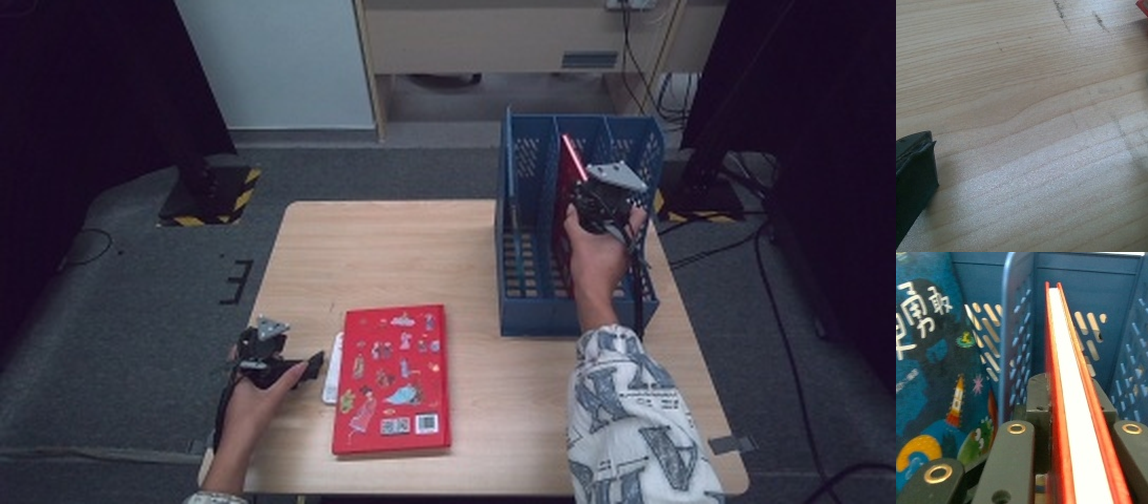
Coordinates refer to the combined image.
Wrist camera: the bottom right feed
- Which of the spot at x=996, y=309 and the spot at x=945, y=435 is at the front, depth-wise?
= spot at x=945, y=435
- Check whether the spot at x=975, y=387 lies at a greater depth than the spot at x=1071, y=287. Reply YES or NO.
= YES
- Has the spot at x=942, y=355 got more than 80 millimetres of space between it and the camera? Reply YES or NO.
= YES
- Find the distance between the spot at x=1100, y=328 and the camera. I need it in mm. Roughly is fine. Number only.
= 196
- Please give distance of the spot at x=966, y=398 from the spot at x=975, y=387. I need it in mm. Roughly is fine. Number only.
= 17
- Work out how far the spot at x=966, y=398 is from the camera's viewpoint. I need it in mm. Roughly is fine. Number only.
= 210
